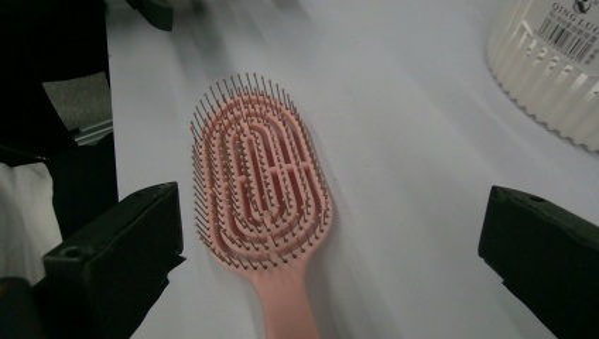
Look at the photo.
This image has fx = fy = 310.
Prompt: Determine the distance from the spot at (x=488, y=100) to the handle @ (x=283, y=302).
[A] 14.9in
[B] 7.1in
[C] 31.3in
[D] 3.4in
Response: [B] 7.1in

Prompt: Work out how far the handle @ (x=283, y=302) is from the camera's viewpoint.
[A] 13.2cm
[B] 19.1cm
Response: [A] 13.2cm

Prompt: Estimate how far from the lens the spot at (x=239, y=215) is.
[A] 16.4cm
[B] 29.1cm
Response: [A] 16.4cm

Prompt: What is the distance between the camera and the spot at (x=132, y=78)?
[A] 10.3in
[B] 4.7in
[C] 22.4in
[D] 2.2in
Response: [A] 10.3in

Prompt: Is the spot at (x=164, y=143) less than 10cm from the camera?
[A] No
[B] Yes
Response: [A] No

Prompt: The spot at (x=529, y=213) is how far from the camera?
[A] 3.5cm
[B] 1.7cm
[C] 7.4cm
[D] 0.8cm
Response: [C] 7.4cm

